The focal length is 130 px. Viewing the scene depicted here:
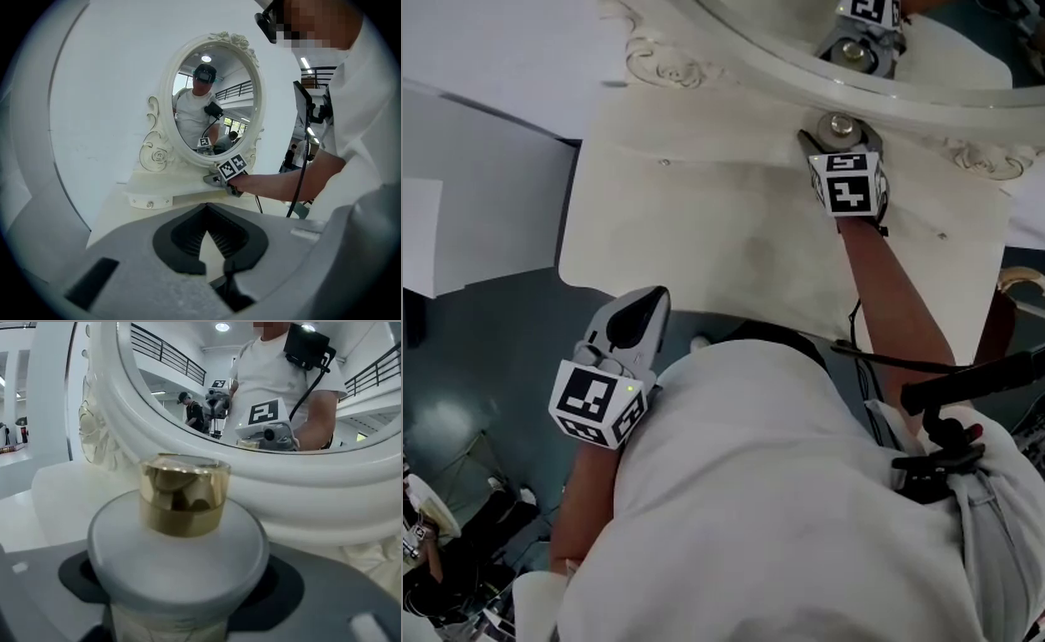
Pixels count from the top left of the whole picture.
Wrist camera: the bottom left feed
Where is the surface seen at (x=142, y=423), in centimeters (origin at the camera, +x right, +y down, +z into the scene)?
(-5.9, -6.1, 11.8)

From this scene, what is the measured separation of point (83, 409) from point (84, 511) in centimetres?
21.2

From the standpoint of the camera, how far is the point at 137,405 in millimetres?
123

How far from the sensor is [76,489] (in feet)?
0.542

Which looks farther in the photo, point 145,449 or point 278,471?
point 145,449

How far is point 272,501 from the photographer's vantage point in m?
0.081

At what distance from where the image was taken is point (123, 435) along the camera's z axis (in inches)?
4.95

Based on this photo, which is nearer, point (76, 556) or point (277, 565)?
point (76, 556)

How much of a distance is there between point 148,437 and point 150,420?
0.065 ft

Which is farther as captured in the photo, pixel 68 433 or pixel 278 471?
pixel 68 433

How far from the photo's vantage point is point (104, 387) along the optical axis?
0.389ft

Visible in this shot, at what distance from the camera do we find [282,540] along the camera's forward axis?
9.2cm

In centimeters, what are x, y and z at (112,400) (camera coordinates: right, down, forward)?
(-10.4, -10.1, 11.9)

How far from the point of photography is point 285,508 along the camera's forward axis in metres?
0.076

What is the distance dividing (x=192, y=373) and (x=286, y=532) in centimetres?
555.9

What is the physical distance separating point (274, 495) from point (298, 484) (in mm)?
16

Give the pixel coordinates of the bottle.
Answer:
(178,549)

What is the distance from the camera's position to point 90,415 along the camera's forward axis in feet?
0.569
